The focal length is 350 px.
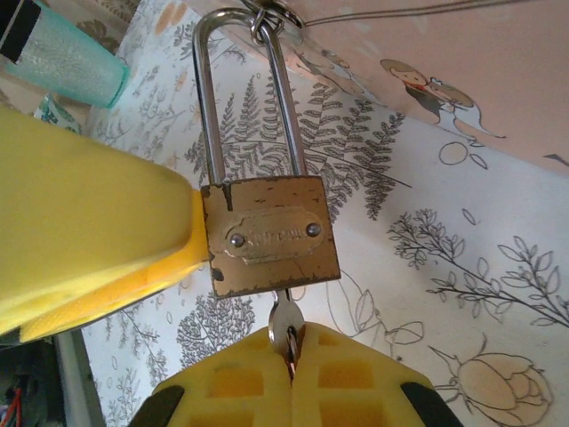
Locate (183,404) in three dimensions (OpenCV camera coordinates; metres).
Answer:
(-0.018, 0.033, 0.059)

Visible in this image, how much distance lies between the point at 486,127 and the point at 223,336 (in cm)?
12.8

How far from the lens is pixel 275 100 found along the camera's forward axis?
0.595 ft

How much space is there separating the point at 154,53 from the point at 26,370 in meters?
0.31

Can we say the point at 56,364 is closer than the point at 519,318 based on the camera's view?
No

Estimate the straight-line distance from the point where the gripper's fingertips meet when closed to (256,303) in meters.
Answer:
0.06

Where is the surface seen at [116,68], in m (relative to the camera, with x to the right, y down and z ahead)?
(-0.189, -0.160, 0.380)

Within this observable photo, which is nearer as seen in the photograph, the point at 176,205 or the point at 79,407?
the point at 176,205

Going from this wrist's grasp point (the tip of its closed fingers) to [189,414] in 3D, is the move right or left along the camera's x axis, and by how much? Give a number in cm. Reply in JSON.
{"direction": "left", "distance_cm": 1.7}

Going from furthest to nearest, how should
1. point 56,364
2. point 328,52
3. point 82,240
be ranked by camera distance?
point 56,364, point 328,52, point 82,240

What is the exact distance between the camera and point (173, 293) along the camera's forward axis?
0.628 feet

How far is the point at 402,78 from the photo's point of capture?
0.09 meters

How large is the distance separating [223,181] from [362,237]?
5.9 cm

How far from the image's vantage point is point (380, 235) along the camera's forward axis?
11.6cm

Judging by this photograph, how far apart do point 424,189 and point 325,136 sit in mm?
53

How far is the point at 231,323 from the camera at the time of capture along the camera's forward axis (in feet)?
0.50

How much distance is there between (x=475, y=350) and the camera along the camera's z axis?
0.09 m

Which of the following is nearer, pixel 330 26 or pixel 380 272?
pixel 330 26

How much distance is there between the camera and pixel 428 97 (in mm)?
92

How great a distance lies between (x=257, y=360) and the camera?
0.238 feet

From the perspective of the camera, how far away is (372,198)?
123mm

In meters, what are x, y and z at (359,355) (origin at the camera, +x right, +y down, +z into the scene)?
(0.015, 0.030, 0.073)

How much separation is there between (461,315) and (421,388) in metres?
0.04

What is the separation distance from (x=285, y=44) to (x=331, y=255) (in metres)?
0.08

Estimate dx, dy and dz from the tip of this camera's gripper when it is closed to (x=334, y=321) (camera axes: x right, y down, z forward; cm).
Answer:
(1.5, 0.1, 2.5)

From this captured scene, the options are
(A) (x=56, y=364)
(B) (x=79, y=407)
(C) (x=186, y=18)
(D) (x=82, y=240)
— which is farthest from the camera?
(C) (x=186, y=18)

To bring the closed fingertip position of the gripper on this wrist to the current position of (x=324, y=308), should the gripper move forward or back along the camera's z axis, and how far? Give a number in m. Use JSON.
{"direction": "forward", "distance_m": 0.029}
